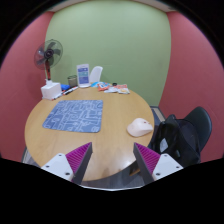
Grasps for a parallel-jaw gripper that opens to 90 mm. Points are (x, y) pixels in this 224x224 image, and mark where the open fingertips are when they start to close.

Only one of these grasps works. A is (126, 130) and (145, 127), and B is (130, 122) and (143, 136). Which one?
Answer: B

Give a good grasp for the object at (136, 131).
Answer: [[130, 122], [144, 135]]

